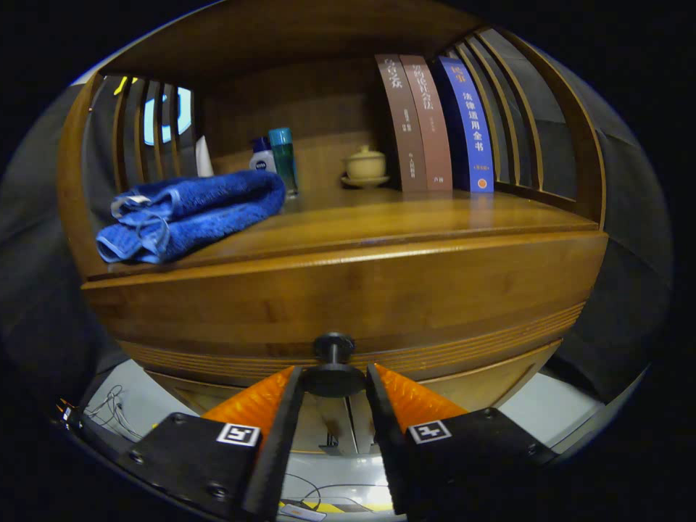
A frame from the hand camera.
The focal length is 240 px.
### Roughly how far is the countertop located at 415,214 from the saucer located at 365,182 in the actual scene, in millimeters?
The distance is about 209 mm.

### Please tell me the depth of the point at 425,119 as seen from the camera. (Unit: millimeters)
Approximately 251 mm.

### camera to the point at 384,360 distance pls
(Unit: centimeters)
14.7 cm or so.

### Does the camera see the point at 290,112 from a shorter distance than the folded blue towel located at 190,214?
No.

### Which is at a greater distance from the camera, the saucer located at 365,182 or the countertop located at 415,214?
The saucer is more distant.

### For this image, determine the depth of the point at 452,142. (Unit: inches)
About 11.1 in from the camera.

